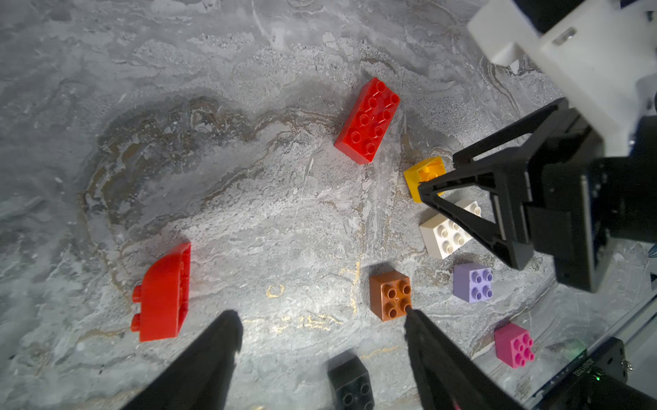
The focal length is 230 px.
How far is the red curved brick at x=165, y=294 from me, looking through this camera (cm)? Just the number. 13.4
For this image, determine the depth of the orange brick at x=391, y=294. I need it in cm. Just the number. 20.2
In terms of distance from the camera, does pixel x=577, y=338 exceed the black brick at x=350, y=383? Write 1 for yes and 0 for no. 1
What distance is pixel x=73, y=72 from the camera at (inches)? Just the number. 5.7
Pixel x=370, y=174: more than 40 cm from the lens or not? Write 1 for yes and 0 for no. 0
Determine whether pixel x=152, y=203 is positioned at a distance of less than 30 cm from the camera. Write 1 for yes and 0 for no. 1
